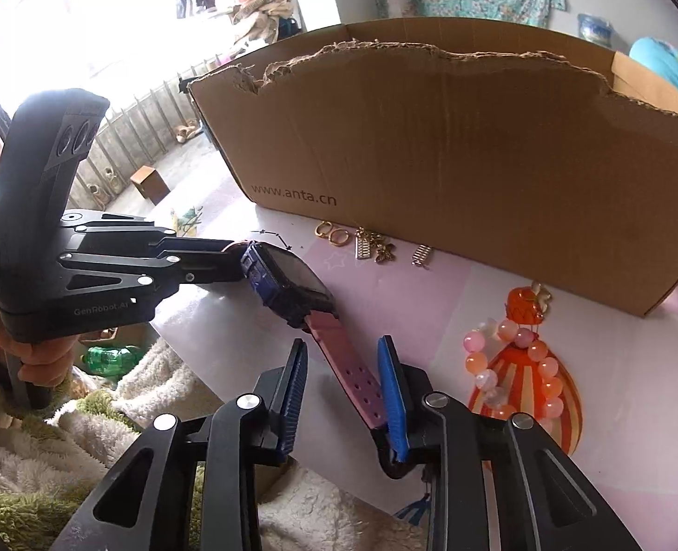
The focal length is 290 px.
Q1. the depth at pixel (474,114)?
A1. 8.7 centimeters.

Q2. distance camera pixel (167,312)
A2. 19.8 centimeters.

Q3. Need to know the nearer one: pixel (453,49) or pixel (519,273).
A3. Pixel (519,273).

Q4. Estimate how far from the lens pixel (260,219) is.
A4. 23.5 centimeters.

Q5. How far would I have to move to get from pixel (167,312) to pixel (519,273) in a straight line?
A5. 25.4 centimeters.

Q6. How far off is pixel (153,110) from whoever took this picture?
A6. 161.5 centimeters.

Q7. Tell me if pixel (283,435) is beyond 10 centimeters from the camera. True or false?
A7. False.

